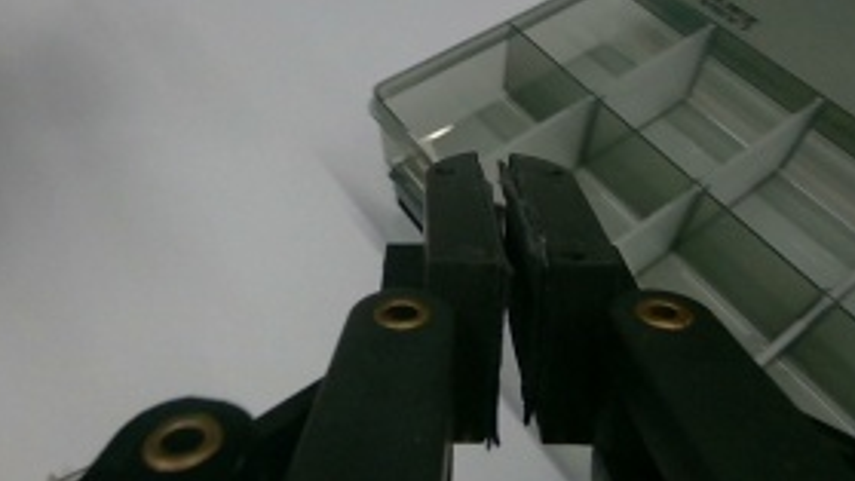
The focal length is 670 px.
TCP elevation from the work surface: 12.0 centimeters
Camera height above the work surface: 21.5 centimeters
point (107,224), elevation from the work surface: 0.0 centimeters
